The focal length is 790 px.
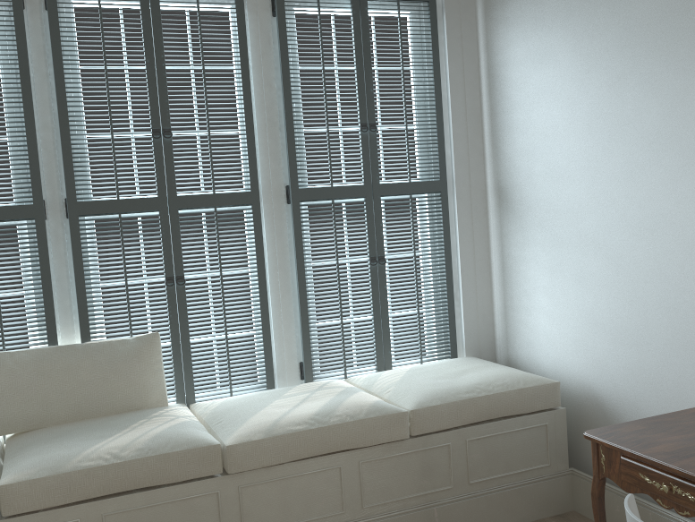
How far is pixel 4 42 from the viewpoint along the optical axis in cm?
345

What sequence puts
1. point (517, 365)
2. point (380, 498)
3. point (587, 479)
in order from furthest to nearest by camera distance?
point (517, 365), point (587, 479), point (380, 498)

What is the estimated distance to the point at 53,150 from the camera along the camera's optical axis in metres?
3.52

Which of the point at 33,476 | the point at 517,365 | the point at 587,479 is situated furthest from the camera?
the point at 517,365

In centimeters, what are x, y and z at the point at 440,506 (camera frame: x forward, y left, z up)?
(338, -40, -105)

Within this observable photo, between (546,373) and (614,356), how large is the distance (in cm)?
54

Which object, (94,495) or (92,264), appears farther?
(92,264)

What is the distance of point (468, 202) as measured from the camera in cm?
426

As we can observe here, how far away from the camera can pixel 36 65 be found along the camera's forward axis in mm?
3483

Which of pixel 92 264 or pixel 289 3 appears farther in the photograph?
pixel 289 3

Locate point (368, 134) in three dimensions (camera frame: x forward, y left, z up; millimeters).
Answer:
(4004, -105, 635)

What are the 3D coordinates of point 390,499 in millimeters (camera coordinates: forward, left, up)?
(3298, -180, -995)

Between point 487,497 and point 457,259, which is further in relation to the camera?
point 457,259

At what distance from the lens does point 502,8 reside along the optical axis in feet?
13.1

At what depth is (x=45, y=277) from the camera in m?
3.48

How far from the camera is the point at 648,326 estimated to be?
320cm

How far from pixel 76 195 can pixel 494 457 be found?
2167mm

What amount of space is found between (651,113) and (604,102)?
29 cm

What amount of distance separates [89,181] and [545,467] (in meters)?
2.43

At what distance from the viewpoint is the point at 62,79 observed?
347cm

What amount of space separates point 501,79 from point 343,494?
2204mm

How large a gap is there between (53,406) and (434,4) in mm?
2672

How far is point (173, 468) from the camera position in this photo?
2954 mm
